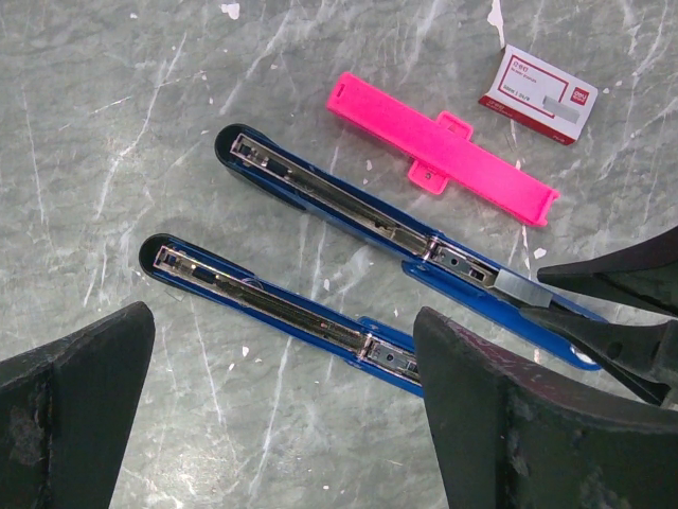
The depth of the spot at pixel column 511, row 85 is 30.6 cm.
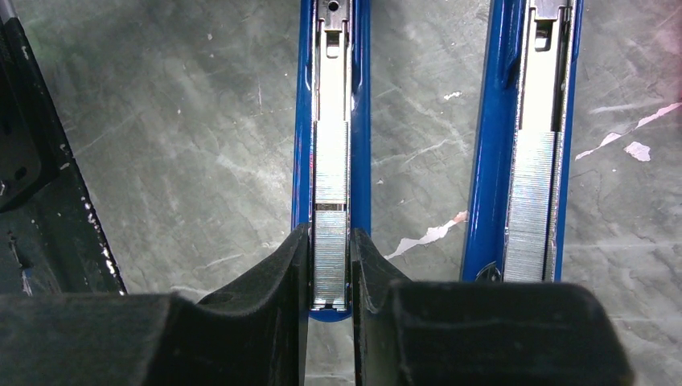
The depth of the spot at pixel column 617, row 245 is 13.4 cm.
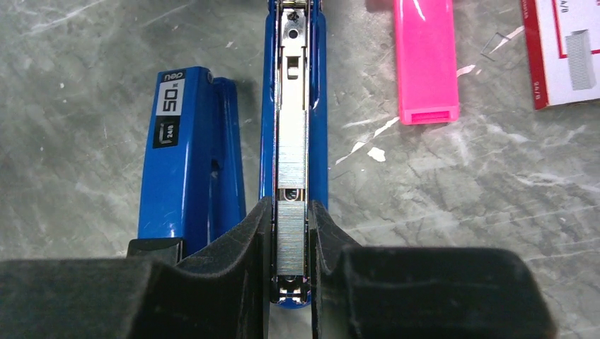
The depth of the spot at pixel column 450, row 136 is 15.0 cm.
